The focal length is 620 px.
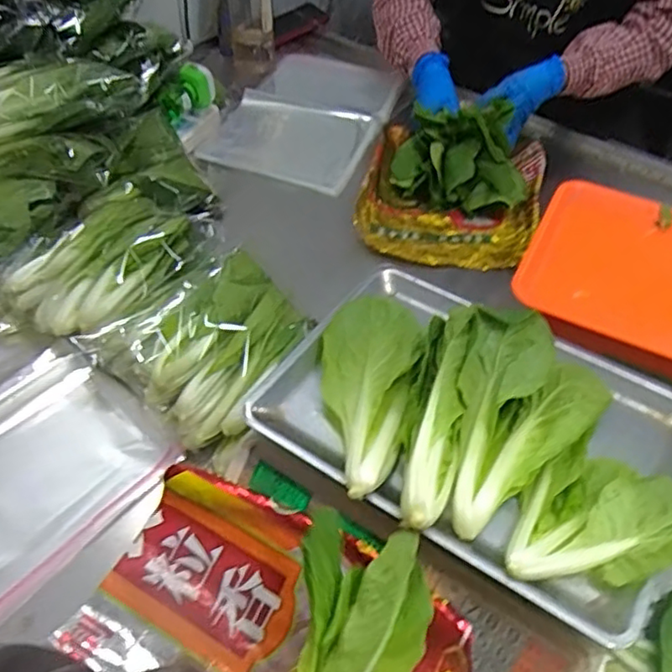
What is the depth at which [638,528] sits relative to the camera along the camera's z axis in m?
0.46

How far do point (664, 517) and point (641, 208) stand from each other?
387 millimetres

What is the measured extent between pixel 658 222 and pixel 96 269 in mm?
620

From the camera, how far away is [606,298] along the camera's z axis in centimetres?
63.3

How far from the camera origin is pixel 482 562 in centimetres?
45.9

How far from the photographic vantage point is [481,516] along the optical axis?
0.47 metres

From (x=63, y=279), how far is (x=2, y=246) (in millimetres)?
85

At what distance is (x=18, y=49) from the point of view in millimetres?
833

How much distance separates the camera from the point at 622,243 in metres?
0.68

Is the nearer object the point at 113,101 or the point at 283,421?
the point at 283,421

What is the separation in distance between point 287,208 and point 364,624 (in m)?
0.70

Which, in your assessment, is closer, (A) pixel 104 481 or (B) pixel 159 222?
(A) pixel 104 481

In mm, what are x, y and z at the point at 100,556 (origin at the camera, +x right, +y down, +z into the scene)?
(-212, 199, 561)

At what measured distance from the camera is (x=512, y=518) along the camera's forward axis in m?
0.49

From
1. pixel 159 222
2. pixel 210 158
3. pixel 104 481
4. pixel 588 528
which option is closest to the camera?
pixel 588 528

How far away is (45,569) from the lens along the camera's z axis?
55.4cm

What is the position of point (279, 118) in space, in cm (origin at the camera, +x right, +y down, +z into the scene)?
(-9.5, -36.7, 105.4)

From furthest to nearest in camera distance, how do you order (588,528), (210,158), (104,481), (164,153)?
(210,158)
(164,153)
(104,481)
(588,528)

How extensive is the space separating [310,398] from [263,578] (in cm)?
15.9

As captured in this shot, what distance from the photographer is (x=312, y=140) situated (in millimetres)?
1016

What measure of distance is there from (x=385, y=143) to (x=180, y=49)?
0.36 meters

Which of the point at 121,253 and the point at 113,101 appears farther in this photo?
the point at 113,101

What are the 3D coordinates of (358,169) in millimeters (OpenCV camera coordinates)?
(34, -253, 949)
